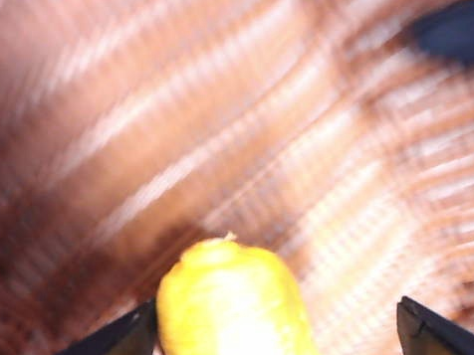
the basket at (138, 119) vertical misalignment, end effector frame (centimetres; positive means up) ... 5
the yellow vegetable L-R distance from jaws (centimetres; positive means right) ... -1
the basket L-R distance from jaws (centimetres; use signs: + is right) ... -5
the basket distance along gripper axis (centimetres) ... 4
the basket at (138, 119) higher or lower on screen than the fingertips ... higher
